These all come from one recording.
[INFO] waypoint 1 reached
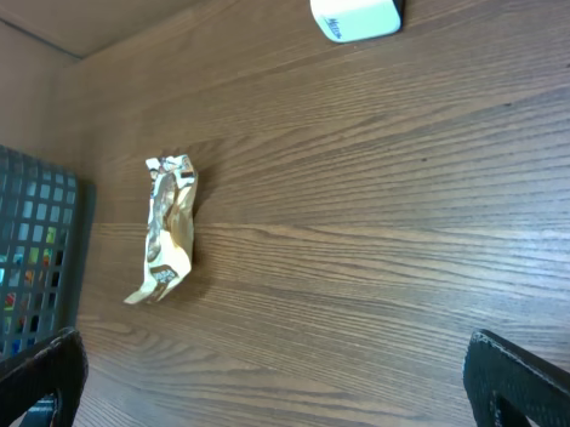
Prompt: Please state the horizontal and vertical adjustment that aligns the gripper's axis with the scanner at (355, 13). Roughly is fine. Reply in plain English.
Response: The offset is 8 centimeters right and 9 centimeters up.

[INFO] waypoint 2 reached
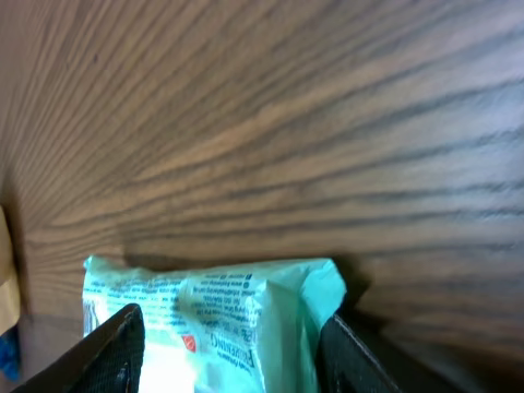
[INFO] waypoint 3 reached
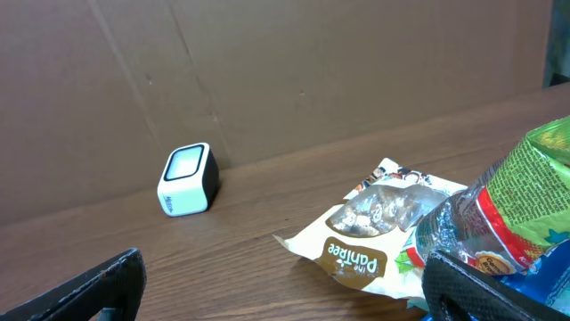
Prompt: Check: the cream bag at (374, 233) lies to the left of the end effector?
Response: No

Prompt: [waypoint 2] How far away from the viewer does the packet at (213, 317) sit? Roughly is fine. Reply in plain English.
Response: Roughly 10 centimeters from the viewpoint.

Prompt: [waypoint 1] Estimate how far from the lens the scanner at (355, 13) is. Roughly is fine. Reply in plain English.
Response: It's about 40 centimeters away.

